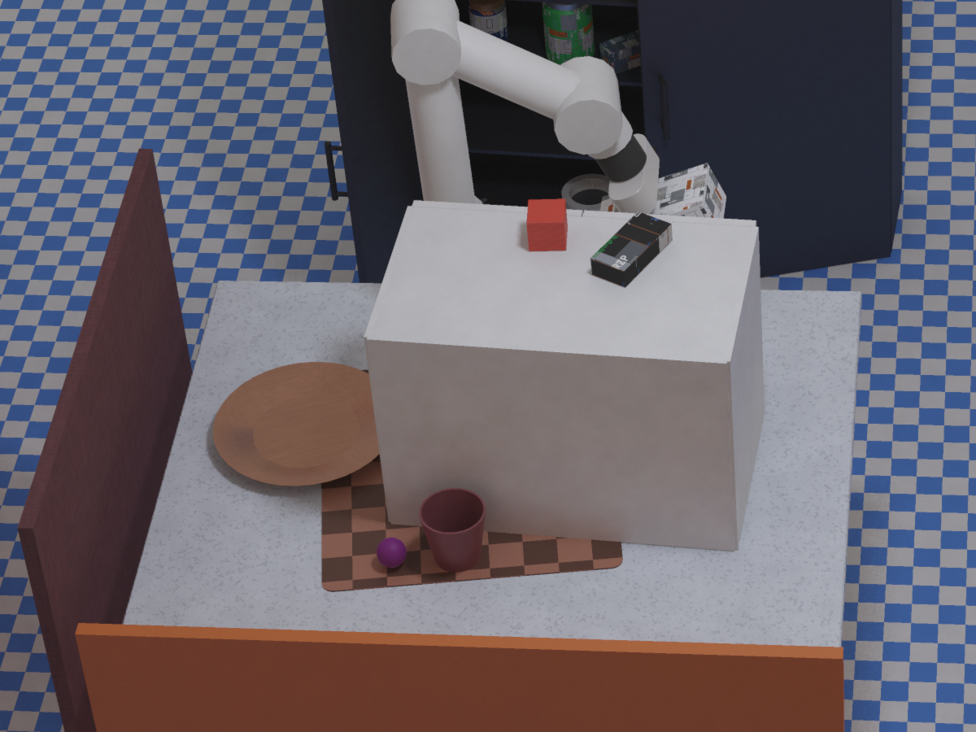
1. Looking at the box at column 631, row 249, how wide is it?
0.2ft
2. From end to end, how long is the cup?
0.4ft
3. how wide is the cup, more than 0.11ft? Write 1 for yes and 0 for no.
1
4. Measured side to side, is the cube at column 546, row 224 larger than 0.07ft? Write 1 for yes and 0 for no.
1
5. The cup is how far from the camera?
14.9ft
